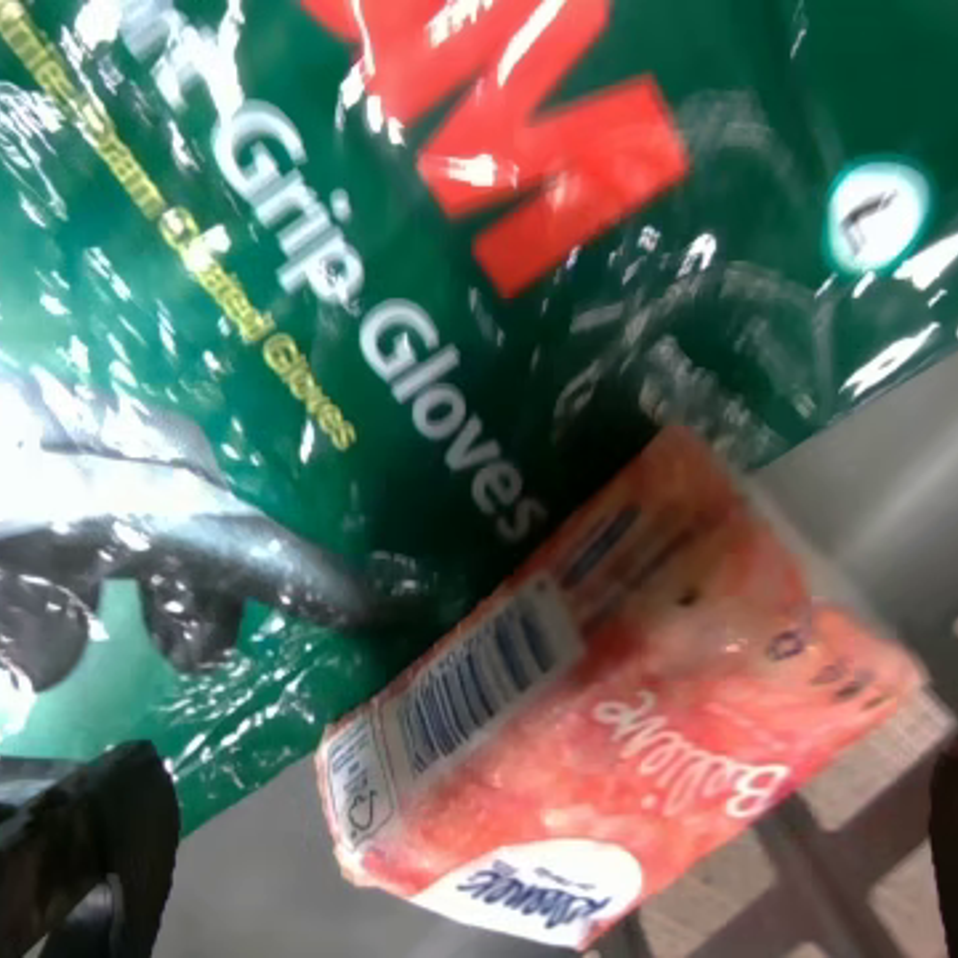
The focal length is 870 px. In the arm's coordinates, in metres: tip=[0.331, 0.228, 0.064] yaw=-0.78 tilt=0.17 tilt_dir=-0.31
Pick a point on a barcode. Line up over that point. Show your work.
Barcode: at (517, 647)
Spot straight below the gripper: (538, 730)
Error right in the image ~ -0.001 m
Error up in the image ~ 0.006 m
Image right, in the arm's axes = (cos(yaw), sin(yaw)) = (cos(-0.78), sin(-0.78)) = (0.711, -0.703)
Image up, in the arm's axes = (-sin(yaw), cos(yaw)) = (0.703, 0.711)
Move = error right * image right + error up * image up = -0.001 * (0.711, -0.703) + 0.006 * (0.703, 0.711) = (0.004, 0.005) m
New position = tip + move = (0.331, 0.228) + (0.004, 0.005) = (0.335, 0.233) m
Length of the move = sqrt(0.004**2 + 0.005**2) = 0.006 m
Lined up before the move (within 0.02 m)? 0.006 < 0.02, so yes
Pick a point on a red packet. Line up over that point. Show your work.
Red packet: at (658, 679)
Spot straight below the gripper: (538, 730)
Error right in the image ~ 0.014 m
Error up in the image ~ 0.007 m
Image right, in the arm's axes = (cos(yaw), sin(yaw)) = (cos(-0.78), sin(-0.78)) = (0.711, -0.703)
Image up, in the arm's axes = (-sin(yaw), cos(yaw)) = (0.703, 0.711)
Move = error right * image right + error up * image up = 0.014 * (0.711, -0.703) + 0.007 * (0.703, 0.711) = (0.015, -0.005) m
New position = tip + move = (0.331, 0.228) + (0.015, -0.005) = (0.346, 0.223) m
Length of the move = sqrt(0.015**2 + (-0.005)**2) = 0.016 m
Lined up before the move (within 0.02 m)? 0.016 < 0.02, so yes
